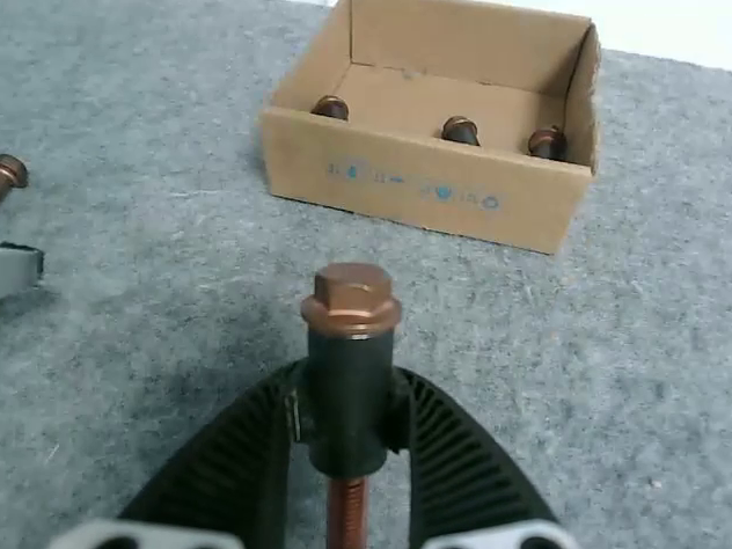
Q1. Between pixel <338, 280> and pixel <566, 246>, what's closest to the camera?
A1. pixel <338, 280>

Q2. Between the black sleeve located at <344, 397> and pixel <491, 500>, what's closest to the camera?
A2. pixel <491, 500>

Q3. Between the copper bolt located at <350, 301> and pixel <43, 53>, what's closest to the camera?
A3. the copper bolt located at <350, 301>

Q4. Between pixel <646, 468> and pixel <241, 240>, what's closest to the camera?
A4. pixel <646, 468>

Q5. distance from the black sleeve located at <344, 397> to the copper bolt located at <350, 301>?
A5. 0.8 in

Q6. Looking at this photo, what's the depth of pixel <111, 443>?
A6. 7.5 in

